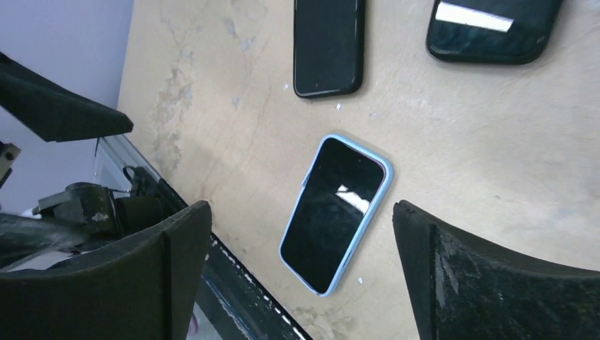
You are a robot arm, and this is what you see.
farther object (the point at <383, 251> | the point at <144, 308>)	the point at <383, 251>
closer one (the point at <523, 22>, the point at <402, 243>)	the point at <402, 243>
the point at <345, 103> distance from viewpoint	28.6 centimetres
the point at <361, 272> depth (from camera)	28.7 centimetres
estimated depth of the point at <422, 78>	24.3 centimetres
